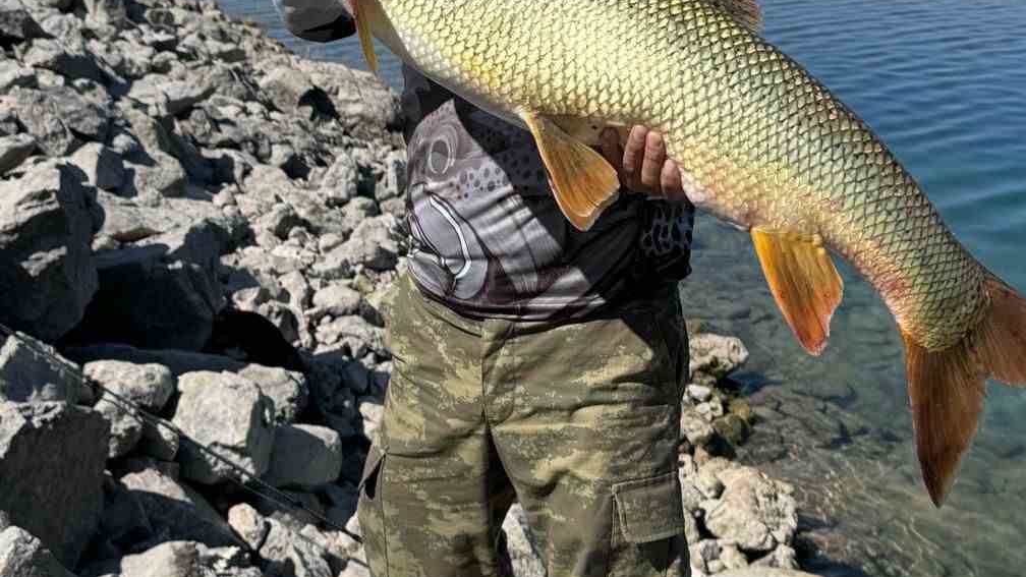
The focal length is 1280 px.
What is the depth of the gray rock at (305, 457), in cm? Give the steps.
Opposite edges: (269, 458), (343, 457)
Actual size ≈ 28.7 cm
Apparent size = √((343 - 269)² + (458 - 457)²) = 74 px
Depth = focal length × actual size / apparent size = 1280 × 28.7 / 74 = 496.4 cm
